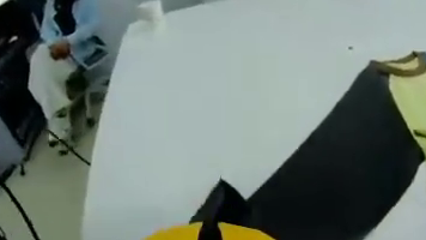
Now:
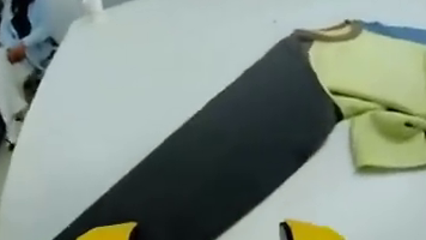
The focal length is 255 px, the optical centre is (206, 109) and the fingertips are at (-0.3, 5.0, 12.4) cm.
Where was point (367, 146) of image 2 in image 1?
out of view
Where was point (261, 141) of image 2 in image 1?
[362, 180]
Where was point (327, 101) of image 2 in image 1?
[412, 142]
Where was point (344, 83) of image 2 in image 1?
[423, 123]
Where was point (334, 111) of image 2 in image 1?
[418, 152]
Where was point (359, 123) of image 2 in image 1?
out of view
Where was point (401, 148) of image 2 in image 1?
out of view
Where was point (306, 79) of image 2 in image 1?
[393, 118]
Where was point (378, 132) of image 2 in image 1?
out of view
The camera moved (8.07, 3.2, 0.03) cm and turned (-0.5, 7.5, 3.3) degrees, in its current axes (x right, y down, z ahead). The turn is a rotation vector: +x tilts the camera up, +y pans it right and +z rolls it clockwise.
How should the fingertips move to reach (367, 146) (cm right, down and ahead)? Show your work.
In image 1: out of view, so can't triangulate
Depth ~ 19.6 cm
Right of the camera ~ 14.6 cm
Down from the camera ~ 3.3 cm
Offset = (right, down, depth) - fingertips = (14.6, 3.3, 19.6) - (-0.3, 5.0, 12.4) = (14.9, -1.7, 7.2) cm
Between the fingers? no
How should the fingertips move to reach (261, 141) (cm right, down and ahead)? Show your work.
In image 1: (362, 180)
Lens distortion: too large to triangulate
Depth ~ 23.6 cm
Right of the camera = (x - centre x) * depth / focal length = (261 - 206) * 23.6 / 255 = 5.1 cm
Down from the camera = (y - centre y) * depth / focal length = (141 - 109) * 23.6 / 255 = 3.0 cm
Offset = (right, down, depth) - fingertips = (5.1, 3.0, 23.6) - (-0.3, 5.0, 12.4) = (5.4, -2.0, 11.2) cm
Between the fingers? no
